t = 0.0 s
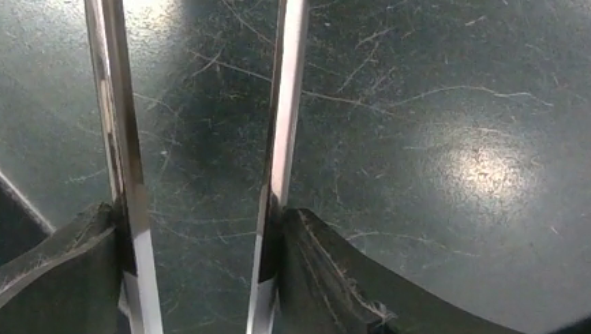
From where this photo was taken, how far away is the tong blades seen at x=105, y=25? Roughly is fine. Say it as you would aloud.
twelve centimetres

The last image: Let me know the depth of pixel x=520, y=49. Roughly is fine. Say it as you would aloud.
seventeen centimetres

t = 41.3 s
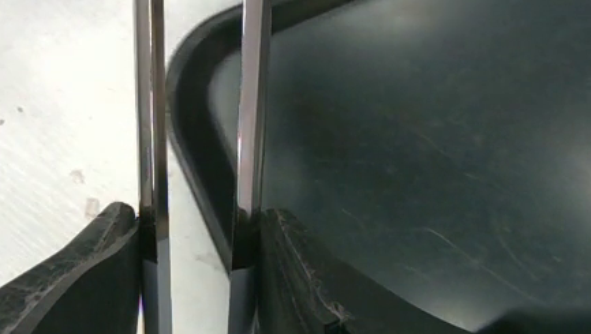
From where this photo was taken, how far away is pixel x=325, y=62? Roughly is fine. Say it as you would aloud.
twenty-five centimetres

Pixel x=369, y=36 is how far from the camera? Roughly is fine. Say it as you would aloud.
twenty-four centimetres

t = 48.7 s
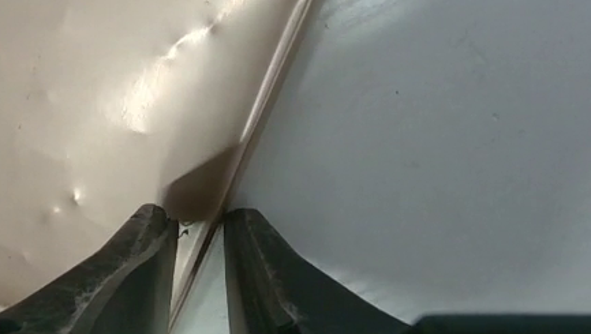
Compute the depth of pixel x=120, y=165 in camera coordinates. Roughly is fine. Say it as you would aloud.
fifteen centimetres

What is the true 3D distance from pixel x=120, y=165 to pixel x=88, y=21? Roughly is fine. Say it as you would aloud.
four centimetres

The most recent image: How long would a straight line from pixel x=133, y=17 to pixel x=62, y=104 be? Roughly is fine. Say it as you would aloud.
three centimetres

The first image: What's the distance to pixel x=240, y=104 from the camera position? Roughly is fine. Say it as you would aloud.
seventeen centimetres

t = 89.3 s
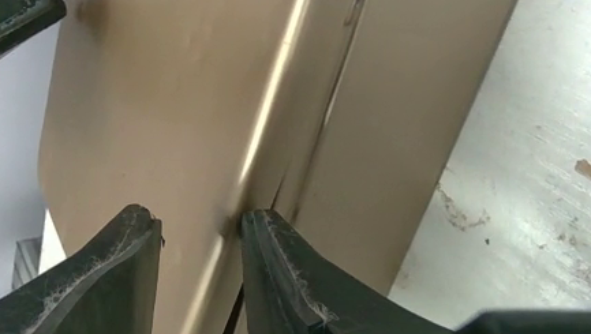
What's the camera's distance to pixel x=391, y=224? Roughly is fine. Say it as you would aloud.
nineteen centimetres

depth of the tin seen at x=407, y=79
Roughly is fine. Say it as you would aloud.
sixteen centimetres

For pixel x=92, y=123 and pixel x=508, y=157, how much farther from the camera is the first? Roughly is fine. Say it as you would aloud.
five centimetres

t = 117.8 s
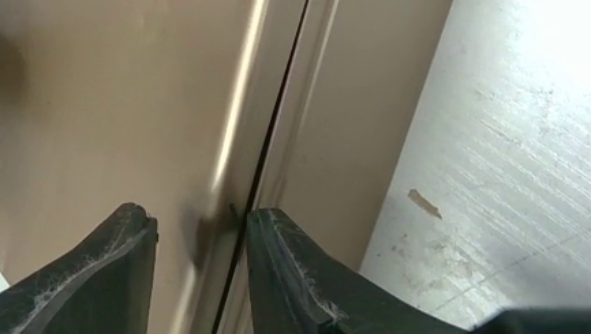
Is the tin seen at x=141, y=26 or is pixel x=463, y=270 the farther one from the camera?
pixel x=463, y=270

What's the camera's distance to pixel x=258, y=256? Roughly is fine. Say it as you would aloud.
twelve centimetres

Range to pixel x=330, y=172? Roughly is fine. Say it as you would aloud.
seventeen centimetres

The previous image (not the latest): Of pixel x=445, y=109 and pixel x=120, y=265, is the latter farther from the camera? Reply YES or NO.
NO

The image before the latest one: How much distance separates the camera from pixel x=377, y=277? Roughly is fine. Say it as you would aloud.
twenty centimetres

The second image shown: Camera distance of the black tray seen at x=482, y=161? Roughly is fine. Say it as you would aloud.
twenty-six centimetres

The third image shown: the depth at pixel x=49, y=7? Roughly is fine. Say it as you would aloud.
fourteen centimetres

